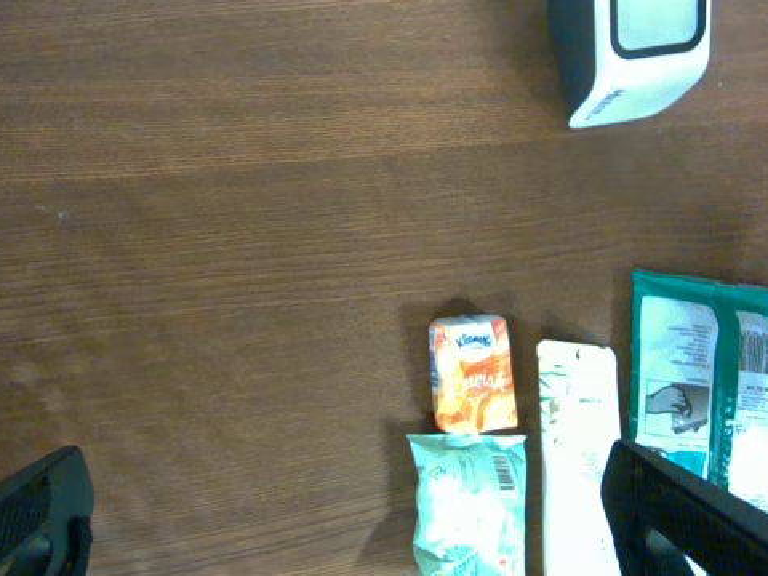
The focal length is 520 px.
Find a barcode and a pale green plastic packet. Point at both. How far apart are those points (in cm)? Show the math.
Barcode: pixel (759, 349), depth ≈ 39.3 cm
Pale green plastic packet: pixel (471, 466), depth ≈ 34.4 cm
Offset in the image plane ≈ 24.3 cm
Depth offset = 39.3 - 34.4 = 4.9 cm
Straight-line distance = sqrt(offset in the image plane^2 + depth offset^2) = sqrt(24.3^2 + 4.9^2) = 24.8 cm
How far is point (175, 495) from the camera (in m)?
0.344
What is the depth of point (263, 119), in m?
0.379
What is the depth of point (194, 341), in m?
0.356
